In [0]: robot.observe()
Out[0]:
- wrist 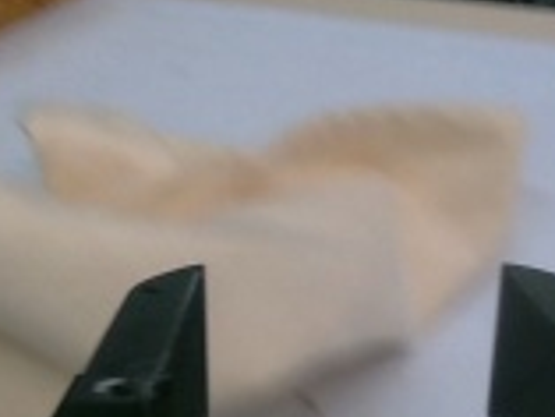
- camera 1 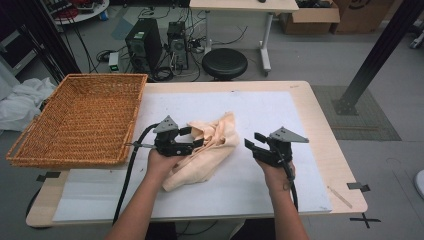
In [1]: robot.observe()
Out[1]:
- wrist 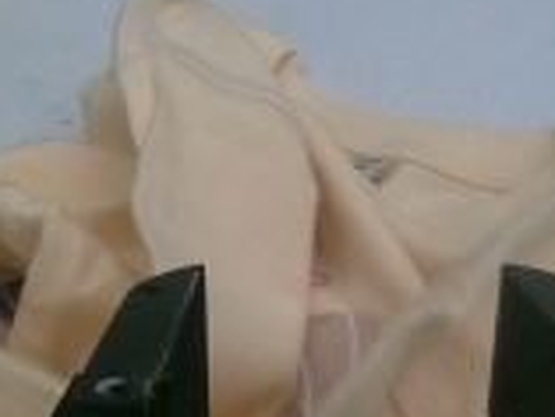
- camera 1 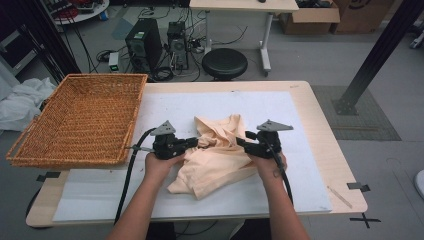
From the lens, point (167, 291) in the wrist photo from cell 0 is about 94 millimeters away.
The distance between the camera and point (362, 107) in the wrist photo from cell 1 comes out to 268 millimeters.
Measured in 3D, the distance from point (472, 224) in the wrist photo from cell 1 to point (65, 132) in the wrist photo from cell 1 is 155 millimeters.
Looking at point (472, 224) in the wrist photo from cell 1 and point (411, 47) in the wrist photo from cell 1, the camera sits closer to point (472, 224) in the wrist photo from cell 1.
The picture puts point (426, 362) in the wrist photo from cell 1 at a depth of 175 millimeters.
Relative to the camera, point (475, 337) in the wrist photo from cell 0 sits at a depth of 227 millimeters.
